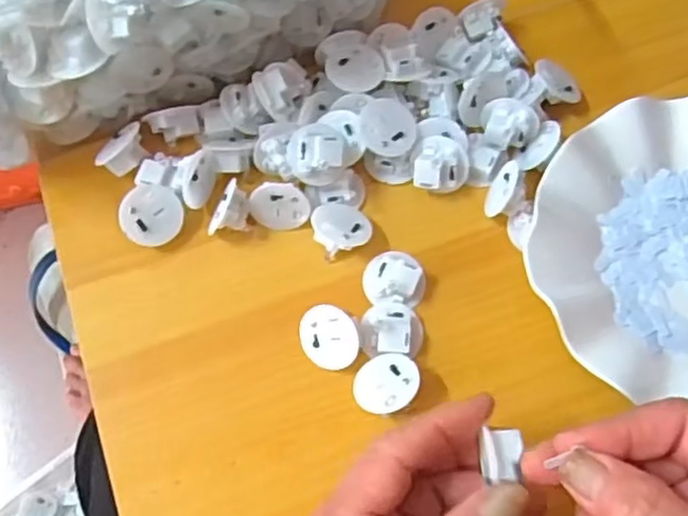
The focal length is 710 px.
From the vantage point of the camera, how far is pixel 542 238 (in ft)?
1.229

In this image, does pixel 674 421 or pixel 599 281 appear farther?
pixel 599 281

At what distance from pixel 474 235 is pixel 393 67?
0.347 ft

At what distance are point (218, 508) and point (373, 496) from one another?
10.7cm

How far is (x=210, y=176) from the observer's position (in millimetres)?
401

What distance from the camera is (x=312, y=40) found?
0.412 m

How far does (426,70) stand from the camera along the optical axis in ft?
1.318

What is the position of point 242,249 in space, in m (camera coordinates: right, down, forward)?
(-0.056, -0.005, 0.396)

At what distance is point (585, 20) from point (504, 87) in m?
0.093

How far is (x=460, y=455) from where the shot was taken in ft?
1.021

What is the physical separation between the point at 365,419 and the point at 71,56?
0.750 feet

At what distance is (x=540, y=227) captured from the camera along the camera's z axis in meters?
0.375

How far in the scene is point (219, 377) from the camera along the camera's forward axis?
0.372 metres

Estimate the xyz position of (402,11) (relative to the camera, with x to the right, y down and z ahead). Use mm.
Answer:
(38, -162, 461)

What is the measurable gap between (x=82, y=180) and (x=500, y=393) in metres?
0.259

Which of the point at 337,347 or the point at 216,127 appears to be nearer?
the point at 337,347

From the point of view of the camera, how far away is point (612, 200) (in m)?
0.398

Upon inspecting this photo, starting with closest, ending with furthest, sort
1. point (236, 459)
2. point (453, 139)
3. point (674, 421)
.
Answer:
point (674, 421), point (236, 459), point (453, 139)

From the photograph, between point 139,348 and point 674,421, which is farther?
point 139,348

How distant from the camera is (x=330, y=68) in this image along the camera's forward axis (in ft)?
1.315

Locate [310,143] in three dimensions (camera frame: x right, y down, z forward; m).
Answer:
(-0.018, -0.061, 0.377)

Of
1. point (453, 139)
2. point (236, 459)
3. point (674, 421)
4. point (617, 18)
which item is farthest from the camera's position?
point (617, 18)

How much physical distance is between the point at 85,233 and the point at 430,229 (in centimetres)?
19.3
